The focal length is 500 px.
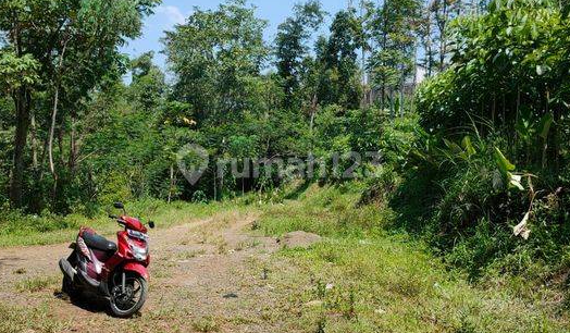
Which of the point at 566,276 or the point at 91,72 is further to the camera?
the point at 91,72

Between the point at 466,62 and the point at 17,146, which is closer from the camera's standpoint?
the point at 466,62

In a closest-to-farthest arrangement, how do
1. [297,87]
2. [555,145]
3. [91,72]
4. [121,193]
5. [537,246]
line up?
[537,246]
[555,145]
[91,72]
[121,193]
[297,87]

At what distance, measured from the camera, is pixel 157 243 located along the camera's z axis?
9.87 m

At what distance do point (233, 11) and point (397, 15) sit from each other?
10353 millimetres

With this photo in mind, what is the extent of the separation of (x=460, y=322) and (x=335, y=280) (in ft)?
6.01

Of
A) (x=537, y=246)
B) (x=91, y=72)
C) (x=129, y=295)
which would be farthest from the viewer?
(x=91, y=72)

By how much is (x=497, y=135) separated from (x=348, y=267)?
10.4 feet

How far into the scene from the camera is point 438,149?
840 centimetres

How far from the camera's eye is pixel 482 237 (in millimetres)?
6277

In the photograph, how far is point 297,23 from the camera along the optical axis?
2851 cm

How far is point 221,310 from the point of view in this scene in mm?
4910

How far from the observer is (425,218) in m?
8.56

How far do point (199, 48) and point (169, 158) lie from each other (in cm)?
655

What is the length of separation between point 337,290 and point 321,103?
2187 cm

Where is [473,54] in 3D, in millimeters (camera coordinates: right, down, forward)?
(2865, -1693, 7642)

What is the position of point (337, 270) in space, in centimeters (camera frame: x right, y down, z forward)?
(67, 132, 640)

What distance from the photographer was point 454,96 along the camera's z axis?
8.93 metres

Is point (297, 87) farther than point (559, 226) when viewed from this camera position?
Yes

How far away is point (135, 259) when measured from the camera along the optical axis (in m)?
4.70

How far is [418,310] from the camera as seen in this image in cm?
478

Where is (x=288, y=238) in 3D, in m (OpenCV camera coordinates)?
(0.07, 1.27, 8.78)

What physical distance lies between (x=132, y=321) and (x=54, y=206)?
1036 cm
